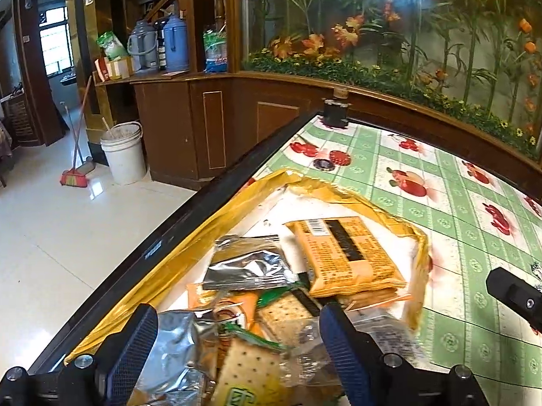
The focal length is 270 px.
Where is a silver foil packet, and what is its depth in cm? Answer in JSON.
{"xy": [245, 263], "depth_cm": 19.5}
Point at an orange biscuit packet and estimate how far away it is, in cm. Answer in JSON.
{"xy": [348, 261], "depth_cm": 18.3}
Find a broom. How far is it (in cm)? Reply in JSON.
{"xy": [72, 177], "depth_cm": 181.6}
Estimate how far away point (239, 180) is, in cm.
35.1
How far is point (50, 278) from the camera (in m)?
1.179
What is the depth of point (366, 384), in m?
0.063
